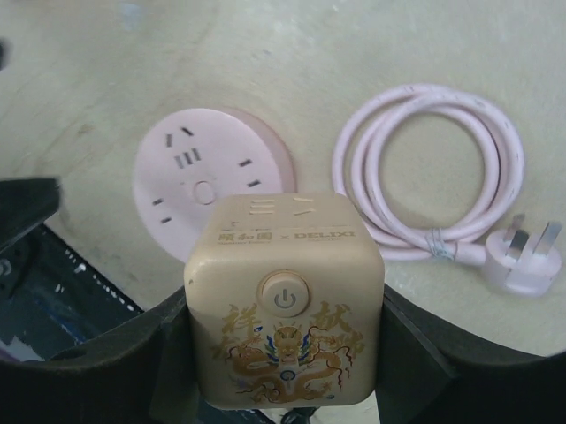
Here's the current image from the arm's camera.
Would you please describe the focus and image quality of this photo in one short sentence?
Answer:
The photo is somewhat soft and low in resolution, though the main shapes are still clear.
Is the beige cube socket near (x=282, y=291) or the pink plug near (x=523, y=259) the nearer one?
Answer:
The beige cube socket sits closer.
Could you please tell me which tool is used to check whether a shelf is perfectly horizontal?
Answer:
A spirit level
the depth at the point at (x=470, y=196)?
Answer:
It's 0.218 m away.
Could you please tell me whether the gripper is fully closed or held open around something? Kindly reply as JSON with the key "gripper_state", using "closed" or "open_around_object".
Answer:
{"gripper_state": "open_around_object"}
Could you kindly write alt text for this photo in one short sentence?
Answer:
A dark gripper holds a beige block with a power button and a dragon design, above a pale pink round socket and its coiled cable.
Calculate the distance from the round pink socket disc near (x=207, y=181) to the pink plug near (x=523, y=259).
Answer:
They're about 0.177 m apart.
